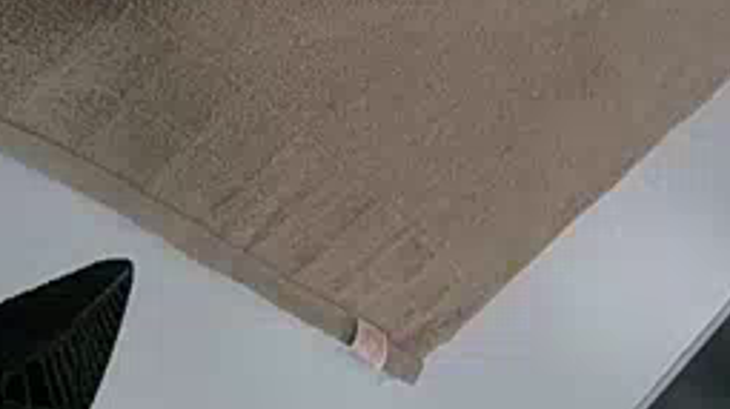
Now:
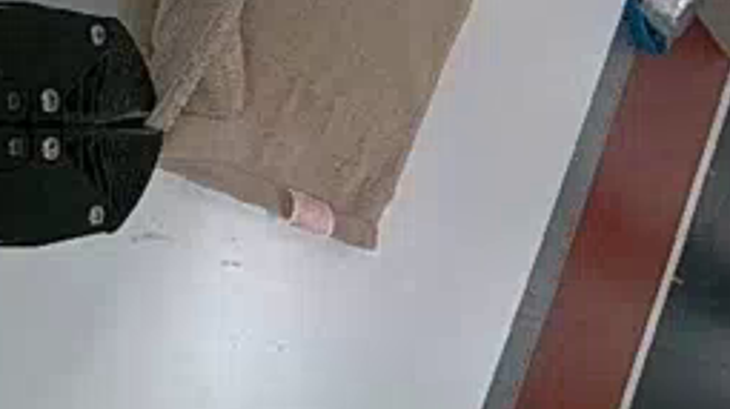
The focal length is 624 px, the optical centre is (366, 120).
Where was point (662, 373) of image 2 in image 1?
out of view
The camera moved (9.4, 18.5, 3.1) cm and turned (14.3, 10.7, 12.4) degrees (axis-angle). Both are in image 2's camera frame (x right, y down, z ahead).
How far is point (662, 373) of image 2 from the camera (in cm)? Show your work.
Match in image 1: out of view, so can't triangulate
Depth by eye ≈ 288.1 cm
